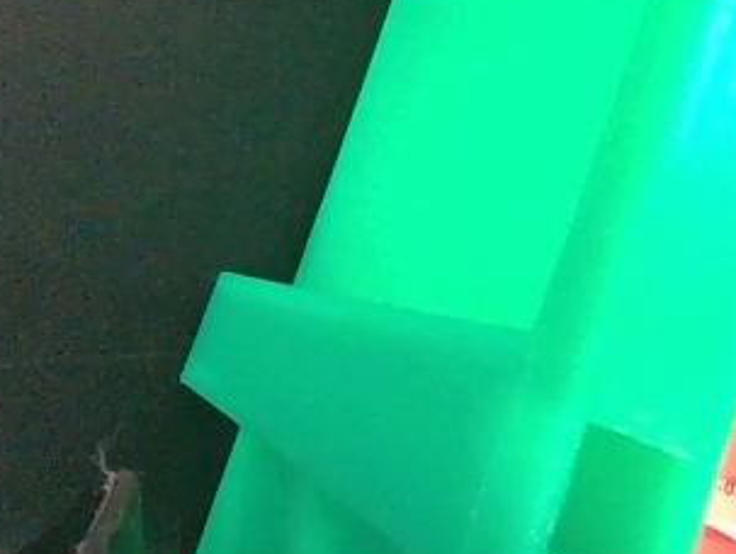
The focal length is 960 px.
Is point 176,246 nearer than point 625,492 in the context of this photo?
No

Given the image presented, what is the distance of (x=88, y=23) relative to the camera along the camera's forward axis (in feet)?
0.36

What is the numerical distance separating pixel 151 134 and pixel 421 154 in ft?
0.12

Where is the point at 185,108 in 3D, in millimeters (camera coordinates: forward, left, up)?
(116, 23, 21)

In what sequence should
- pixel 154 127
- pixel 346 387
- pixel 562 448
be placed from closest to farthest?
pixel 562 448 → pixel 346 387 → pixel 154 127

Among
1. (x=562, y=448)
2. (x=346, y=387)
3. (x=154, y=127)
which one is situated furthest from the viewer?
(x=154, y=127)

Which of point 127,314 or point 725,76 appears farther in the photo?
point 127,314

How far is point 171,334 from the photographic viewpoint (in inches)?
4.62

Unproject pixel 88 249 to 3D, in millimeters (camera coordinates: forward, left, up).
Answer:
(113, 34, 3)

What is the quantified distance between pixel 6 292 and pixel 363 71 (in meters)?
0.05

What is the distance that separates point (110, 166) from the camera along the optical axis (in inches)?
4.46

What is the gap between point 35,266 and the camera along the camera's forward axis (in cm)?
11.1

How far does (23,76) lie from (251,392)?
0.05m

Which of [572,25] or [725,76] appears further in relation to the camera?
[572,25]

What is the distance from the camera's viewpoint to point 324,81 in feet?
0.40

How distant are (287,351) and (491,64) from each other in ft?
0.11

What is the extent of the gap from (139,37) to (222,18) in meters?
0.01

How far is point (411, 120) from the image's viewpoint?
0.349ft

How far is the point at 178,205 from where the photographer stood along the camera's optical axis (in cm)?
11.7

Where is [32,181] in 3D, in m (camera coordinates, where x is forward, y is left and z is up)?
(0.110, 0.040, 0.011)

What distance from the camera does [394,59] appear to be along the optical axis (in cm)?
11.7

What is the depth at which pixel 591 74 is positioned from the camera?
7.6 cm

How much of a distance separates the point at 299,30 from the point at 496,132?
0.04 metres
